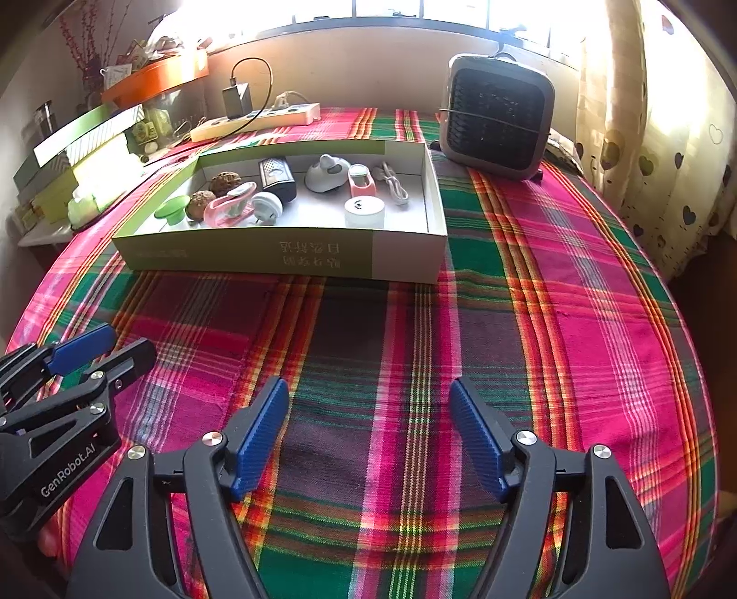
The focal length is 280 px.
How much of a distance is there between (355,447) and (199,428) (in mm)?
75

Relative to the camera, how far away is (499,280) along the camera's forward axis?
166mm

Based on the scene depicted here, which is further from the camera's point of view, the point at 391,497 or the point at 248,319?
the point at 248,319

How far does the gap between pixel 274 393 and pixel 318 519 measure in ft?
0.178

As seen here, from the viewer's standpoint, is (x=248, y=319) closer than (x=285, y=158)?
Yes

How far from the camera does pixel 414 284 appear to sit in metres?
0.163

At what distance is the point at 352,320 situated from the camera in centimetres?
14.8

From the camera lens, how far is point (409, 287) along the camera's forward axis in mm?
162

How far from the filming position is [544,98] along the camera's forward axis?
17.3 centimetres

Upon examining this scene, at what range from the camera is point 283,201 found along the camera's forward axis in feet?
0.692

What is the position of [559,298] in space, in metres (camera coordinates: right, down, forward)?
(0.128, -0.007, 0.156)

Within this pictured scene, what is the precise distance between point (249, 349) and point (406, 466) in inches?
3.72

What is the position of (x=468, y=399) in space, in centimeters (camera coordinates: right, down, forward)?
(3.7, 3.2, 9.4)

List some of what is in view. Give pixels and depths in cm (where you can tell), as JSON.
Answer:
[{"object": "cable", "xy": [392, 182]}, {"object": "small grey fan heater", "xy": [495, 125], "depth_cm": 21.7}, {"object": "white round jar", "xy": [364, 211], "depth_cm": 17.5}]

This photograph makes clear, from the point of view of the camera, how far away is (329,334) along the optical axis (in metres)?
0.143

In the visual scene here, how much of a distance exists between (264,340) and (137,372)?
0.075 meters

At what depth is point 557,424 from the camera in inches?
4.24

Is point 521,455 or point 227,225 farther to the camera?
point 227,225
